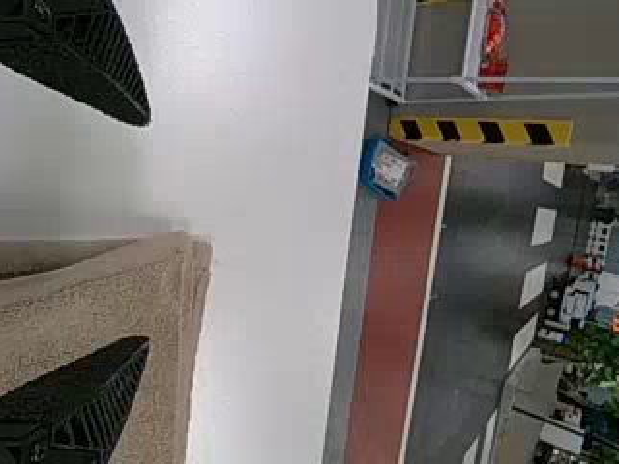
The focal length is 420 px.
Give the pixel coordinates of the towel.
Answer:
(80, 327)

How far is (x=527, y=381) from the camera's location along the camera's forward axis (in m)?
7.177

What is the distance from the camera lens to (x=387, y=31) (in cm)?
183.1

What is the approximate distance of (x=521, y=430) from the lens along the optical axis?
743.5 cm

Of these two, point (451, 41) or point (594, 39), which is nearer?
point (594, 39)

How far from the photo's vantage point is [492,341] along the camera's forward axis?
4902mm

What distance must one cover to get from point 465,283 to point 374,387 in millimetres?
1588

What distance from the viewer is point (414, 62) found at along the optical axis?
198.9cm

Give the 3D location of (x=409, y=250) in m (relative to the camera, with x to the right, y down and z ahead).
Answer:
(0.617, 0.114, 2.590)

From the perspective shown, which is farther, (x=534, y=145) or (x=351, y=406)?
(x=351, y=406)

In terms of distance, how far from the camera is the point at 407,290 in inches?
105.41

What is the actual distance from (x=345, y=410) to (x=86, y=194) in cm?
228.5

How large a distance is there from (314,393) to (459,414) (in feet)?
14.647

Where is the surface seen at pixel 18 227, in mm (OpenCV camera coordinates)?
(-141, -2, 203)

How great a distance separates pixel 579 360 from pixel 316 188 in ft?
28.664

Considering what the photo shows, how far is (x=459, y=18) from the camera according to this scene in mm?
1847

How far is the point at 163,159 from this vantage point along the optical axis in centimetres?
25.9

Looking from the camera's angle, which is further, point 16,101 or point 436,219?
point 436,219
